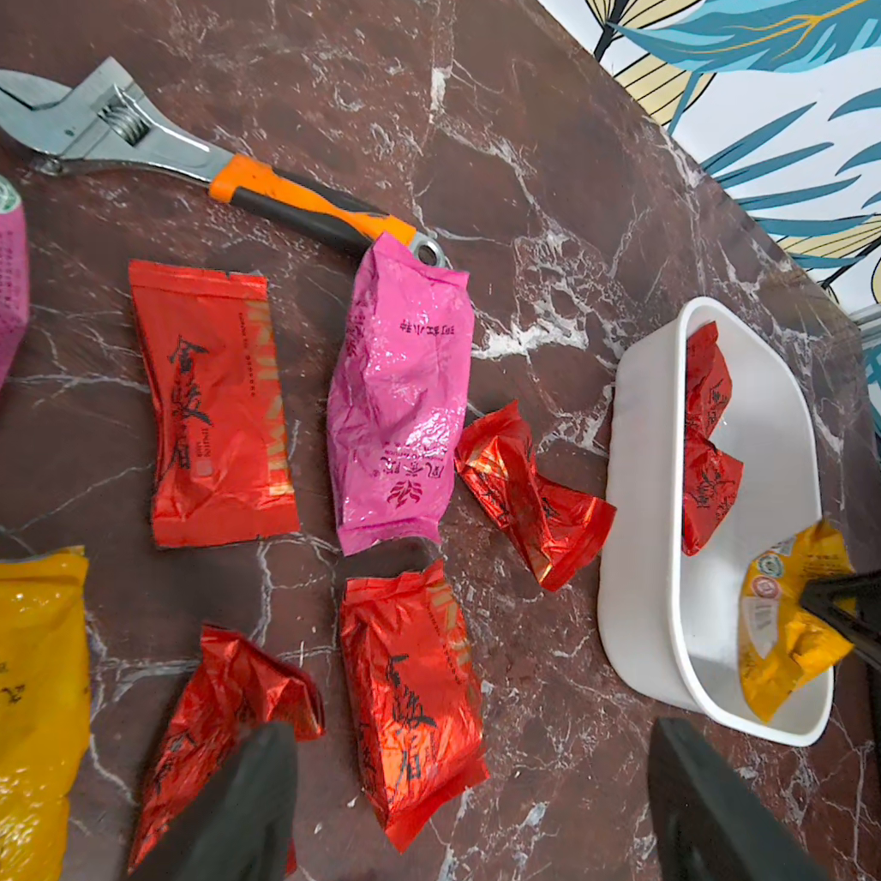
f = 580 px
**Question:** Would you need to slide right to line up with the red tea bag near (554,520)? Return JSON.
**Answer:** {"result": true}

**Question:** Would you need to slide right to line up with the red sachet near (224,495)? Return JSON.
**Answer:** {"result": false}

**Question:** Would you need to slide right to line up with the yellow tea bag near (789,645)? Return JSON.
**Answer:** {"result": true}

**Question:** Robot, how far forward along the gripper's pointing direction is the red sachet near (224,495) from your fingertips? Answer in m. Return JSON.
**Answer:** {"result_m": 0.127}

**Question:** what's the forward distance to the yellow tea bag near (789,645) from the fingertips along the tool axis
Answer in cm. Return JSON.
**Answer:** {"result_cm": 16.8}

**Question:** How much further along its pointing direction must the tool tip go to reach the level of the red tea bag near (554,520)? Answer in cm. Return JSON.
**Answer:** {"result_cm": 18.2}

